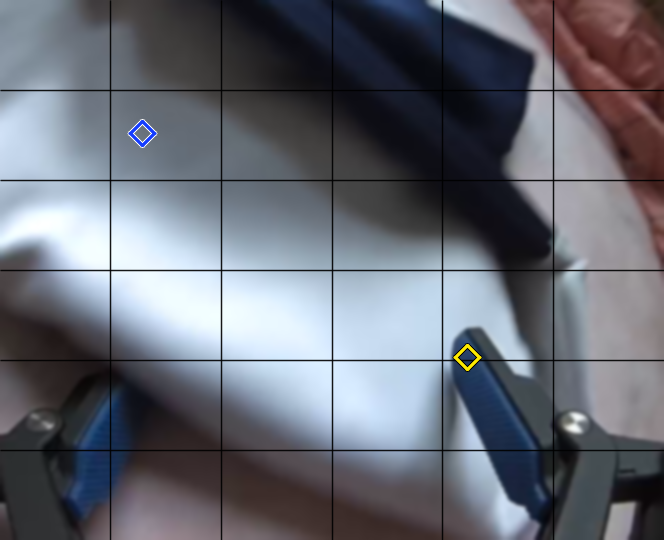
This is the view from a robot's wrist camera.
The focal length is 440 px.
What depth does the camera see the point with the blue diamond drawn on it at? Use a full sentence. The photo places the point with the blue diamond drawn on it at a depth of 0.107 m.
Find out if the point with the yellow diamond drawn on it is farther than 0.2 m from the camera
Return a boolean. False
